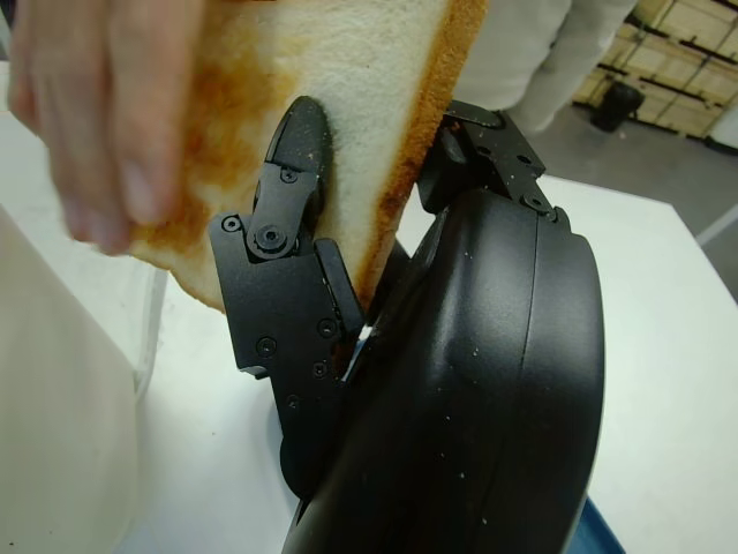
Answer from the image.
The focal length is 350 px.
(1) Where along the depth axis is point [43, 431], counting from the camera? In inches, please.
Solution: 4.6
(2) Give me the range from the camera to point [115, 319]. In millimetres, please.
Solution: 252
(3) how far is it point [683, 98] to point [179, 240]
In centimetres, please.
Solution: 411.1
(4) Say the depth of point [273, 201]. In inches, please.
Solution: 3.1
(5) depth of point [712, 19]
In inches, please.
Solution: 93.8
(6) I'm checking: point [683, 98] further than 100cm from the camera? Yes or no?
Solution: Yes.
